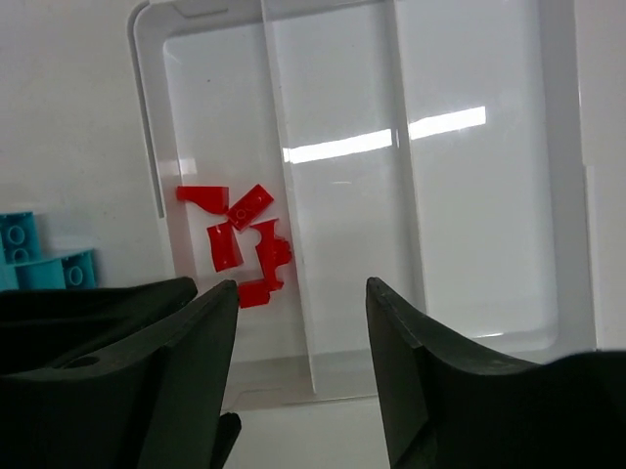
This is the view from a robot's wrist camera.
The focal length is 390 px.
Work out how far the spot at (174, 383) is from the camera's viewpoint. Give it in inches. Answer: 3.3 inches
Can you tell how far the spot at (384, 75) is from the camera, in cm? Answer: 26.3 centimetres
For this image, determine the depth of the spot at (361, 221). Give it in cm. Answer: 27.5 centimetres
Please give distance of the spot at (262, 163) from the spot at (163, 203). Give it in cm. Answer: 7.2 centimetres
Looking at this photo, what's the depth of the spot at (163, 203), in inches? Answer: 10.0 inches
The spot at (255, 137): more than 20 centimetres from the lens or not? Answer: Yes
